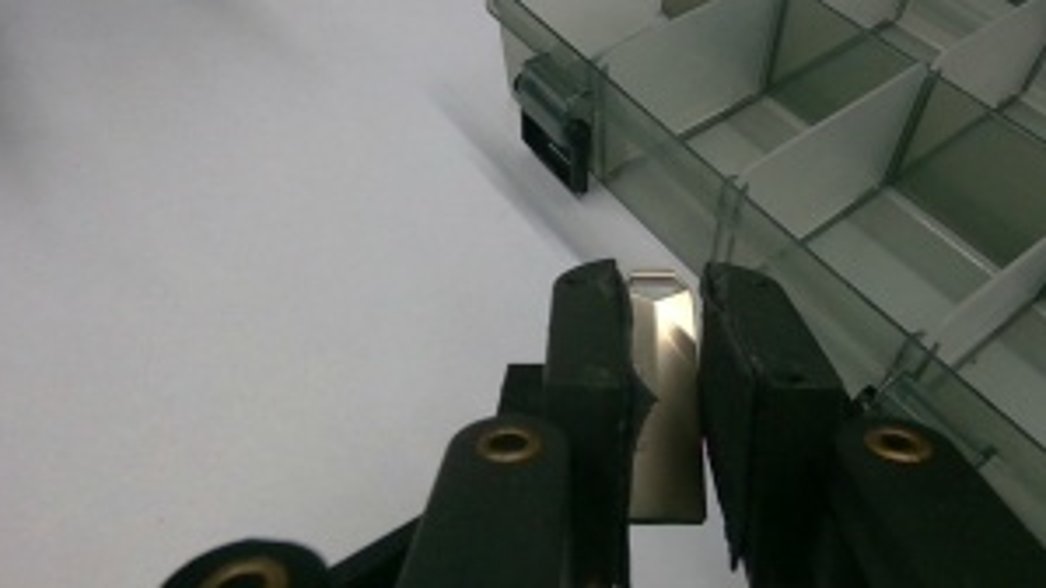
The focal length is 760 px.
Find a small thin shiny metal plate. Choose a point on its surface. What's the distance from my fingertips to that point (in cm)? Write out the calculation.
Where the fingertips would meet: at (657, 323), depth ≈ 11.2 cm
Small thin shiny metal plate: at (666, 491), depth ≈ 8.7 cm
Ahead = object depth − fingertip depth = 8.7 − 11.2 = -2.5 cm
Right of the fingertips ≈ -0.1 cm
Down from the fingertips ≈ 1.8 cm
Straight-line distance = √(ahead² + right² + down²) = √((-2.5)² + (-0.1)² + 1.8²) = 3.1 cm
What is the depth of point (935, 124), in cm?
18.6
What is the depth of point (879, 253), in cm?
19.8
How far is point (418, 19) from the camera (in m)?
0.26
